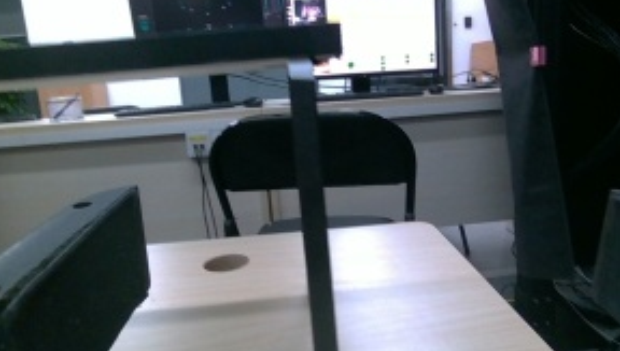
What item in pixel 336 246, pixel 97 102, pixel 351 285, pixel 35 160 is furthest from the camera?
pixel 97 102

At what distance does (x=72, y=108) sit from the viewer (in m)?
1.738

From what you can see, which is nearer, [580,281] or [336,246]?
[336,246]

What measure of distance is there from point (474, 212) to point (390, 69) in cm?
63.9

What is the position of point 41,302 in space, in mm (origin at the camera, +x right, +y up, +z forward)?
(-36, -17, 64)

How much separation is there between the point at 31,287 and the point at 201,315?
0.364 m

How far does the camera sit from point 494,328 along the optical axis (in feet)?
1.135

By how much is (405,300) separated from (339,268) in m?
0.096

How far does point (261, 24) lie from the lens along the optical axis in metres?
1.878

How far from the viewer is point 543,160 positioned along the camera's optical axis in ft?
4.201

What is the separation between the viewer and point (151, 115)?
1.604 m

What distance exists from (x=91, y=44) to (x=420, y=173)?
1537 millimetres

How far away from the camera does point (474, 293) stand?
1.312ft

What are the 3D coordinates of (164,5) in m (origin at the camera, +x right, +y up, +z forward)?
(-0.565, 0.664, 1.832)

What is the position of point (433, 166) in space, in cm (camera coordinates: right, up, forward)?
(44.5, 3.1, 166.3)

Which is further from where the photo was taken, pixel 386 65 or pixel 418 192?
pixel 386 65

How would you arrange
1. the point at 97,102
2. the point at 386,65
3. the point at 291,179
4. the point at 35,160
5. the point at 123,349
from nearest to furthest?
the point at 123,349 → the point at 291,179 → the point at 35,160 → the point at 386,65 → the point at 97,102

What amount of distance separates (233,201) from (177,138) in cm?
28.8

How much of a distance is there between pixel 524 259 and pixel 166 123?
120.4 centimetres

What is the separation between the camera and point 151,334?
1.250 ft

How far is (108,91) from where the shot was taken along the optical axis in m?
4.555

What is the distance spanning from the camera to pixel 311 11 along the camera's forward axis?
1.811 m

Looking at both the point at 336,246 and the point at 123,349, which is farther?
the point at 336,246
